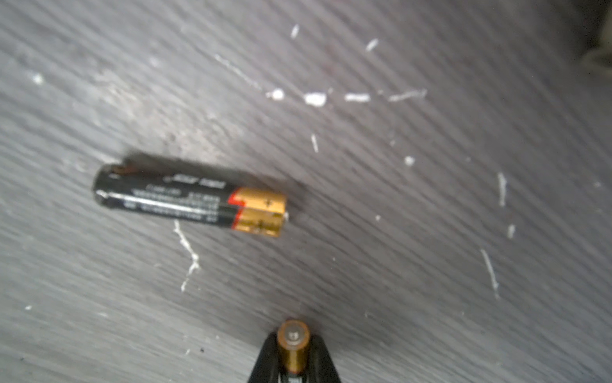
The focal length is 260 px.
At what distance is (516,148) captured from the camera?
64mm

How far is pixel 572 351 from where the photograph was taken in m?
0.10

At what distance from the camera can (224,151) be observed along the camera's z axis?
2.49 inches

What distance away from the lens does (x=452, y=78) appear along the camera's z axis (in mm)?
57

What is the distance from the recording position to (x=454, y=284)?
82 millimetres

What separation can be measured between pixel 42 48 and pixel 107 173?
0.03 meters

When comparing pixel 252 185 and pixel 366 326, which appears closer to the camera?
pixel 252 185

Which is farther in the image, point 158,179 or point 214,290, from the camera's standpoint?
point 214,290

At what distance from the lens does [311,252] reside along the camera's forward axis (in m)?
0.08

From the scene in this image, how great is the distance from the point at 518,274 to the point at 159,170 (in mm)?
105

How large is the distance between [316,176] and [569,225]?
0.228ft

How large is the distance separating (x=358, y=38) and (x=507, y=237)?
6.4cm

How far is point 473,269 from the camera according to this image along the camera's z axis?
0.08 m

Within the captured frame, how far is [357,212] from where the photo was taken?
0.07 metres

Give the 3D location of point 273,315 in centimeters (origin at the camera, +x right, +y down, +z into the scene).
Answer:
(-1.1, 3.9, 8.7)

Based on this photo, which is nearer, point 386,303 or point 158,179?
point 158,179

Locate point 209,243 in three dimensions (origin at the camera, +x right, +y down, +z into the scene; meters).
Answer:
(-0.028, 0.014, 0.075)

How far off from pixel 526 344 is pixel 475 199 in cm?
6.4

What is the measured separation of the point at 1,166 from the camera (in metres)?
0.06

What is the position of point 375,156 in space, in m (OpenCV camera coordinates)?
(0.016, -0.008, 0.064)

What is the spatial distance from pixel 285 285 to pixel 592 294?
95mm
